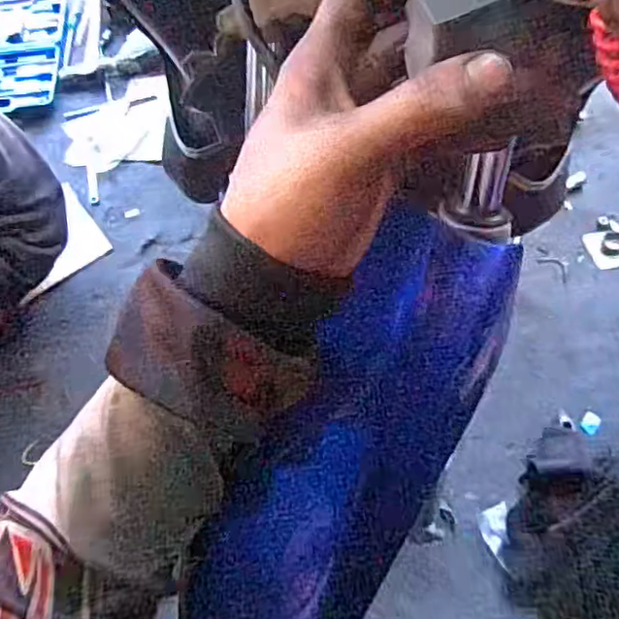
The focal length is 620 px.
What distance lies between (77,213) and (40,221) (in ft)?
0.73

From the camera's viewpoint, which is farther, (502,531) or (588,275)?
(588,275)

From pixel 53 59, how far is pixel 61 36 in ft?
0.23

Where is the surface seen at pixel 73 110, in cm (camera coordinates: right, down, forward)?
(-47.8, -40.5, 117.8)

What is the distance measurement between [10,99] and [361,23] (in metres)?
1.17

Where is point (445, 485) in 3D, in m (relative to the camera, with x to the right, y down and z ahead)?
(0.170, 0.214, 0.864)

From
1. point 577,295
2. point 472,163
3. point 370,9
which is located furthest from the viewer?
point 577,295

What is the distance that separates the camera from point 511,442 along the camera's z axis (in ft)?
2.91

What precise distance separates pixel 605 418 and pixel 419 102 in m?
0.81

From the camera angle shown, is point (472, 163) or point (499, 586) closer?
point (472, 163)

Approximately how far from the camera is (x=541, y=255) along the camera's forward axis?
1064 millimetres

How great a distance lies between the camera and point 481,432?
89.2 centimetres

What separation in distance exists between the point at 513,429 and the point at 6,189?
0.74 metres

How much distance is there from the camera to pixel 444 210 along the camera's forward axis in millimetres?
398

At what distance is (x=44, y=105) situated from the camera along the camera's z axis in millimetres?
1181

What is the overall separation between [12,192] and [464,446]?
26.68 inches

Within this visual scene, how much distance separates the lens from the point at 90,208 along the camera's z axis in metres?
1.06

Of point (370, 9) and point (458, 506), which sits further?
point (458, 506)

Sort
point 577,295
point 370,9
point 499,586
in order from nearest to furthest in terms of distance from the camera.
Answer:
point 370,9 < point 499,586 < point 577,295

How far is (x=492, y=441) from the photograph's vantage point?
2.919 ft

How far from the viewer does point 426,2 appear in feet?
0.70

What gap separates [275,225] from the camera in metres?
0.23

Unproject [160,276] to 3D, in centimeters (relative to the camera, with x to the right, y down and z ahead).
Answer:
(-6.2, -1.5, 25.5)
